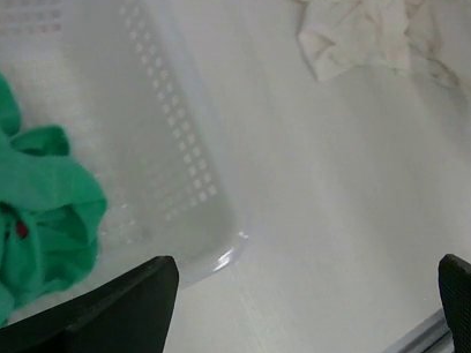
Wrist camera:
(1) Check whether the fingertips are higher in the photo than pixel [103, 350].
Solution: Yes.
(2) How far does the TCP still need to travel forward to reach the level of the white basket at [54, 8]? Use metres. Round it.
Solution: The white basket at [54, 8] is 0.26 metres ahead.
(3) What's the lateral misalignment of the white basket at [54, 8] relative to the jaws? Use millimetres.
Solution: Maybe 195 millimetres to the left.
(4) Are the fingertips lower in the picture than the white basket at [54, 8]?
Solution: Yes.
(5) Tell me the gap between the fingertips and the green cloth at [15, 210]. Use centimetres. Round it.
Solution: 19 centimetres in a straight line.
